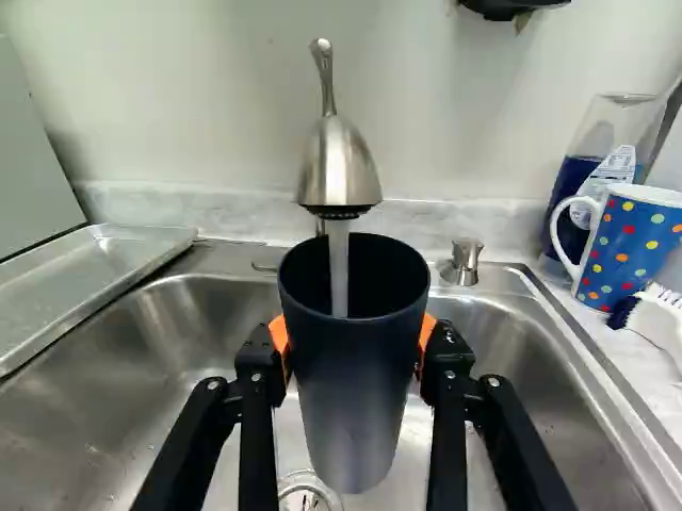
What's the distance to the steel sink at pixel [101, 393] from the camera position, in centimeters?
30.4 centimeters
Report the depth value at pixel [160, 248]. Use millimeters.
447 millimeters
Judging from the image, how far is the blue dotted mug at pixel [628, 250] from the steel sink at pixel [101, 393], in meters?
0.633 meters
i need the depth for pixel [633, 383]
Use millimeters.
231 millimeters
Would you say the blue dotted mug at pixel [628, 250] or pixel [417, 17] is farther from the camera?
Pixel [417, 17]
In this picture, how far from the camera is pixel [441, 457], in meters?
0.089 meters
